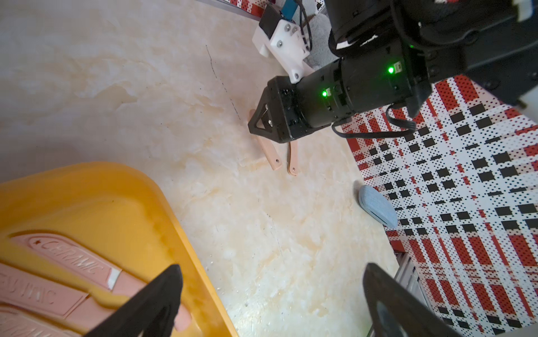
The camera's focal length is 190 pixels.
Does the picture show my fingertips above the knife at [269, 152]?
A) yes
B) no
B) no
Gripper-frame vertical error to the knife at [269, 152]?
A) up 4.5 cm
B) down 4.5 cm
B) down 4.5 cm
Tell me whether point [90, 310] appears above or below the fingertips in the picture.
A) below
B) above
A) below
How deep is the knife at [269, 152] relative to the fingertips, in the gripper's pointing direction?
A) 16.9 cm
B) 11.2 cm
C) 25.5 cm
C) 25.5 cm
